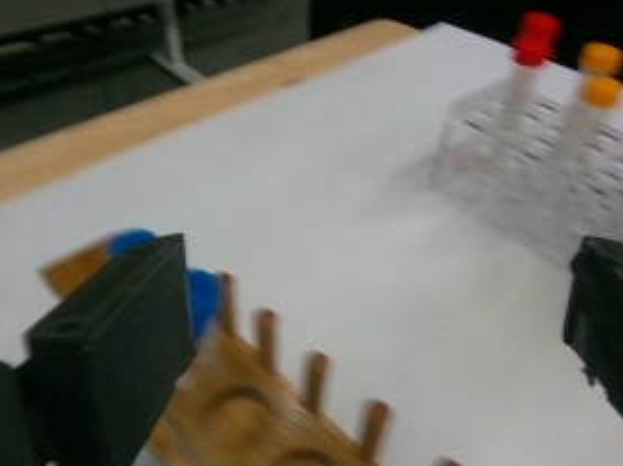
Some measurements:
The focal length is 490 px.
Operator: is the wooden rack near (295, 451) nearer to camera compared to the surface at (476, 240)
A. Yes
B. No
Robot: A. Yes
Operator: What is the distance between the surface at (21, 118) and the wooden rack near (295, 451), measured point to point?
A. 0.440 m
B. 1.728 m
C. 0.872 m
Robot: B. 1.728 m
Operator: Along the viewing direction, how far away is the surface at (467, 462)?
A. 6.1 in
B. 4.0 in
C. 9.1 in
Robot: C. 9.1 in
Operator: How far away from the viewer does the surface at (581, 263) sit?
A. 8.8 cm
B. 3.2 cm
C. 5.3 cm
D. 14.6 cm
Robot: A. 8.8 cm
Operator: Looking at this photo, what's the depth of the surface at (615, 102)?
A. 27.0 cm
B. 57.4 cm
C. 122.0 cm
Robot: A. 27.0 cm
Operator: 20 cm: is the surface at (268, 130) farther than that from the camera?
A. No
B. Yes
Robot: B. Yes
